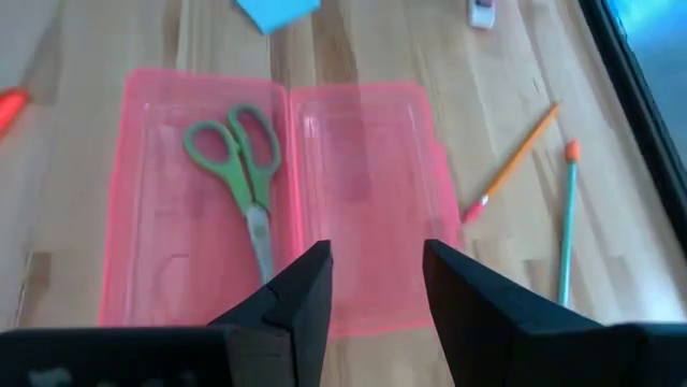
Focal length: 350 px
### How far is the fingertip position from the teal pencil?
14.3 inches.

